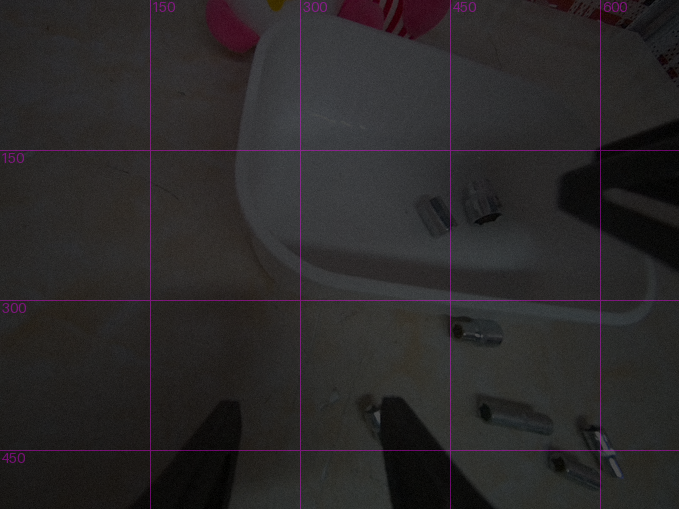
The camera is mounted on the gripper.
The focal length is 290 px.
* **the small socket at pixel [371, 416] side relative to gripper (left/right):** right
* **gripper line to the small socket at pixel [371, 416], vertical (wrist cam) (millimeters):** down: 64
